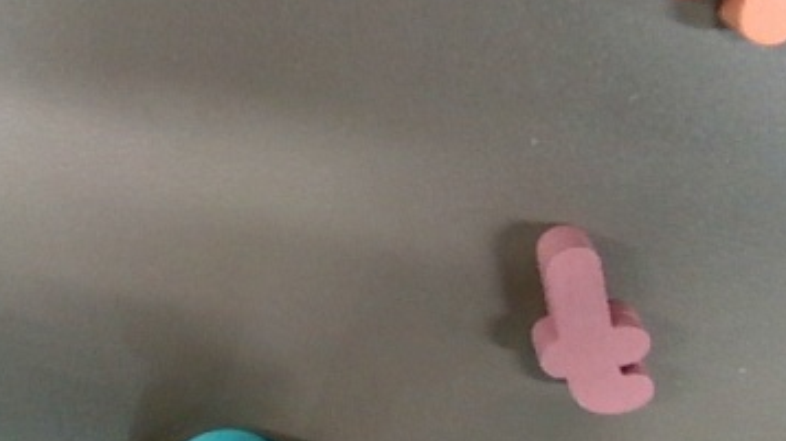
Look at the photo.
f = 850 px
1. Which side of the photo is the pinkish t-like letter on, right or left?
Right
2. Which way should the pinkish t-like letter slide to reach the nearer side edge of the photo, left or right?
Right
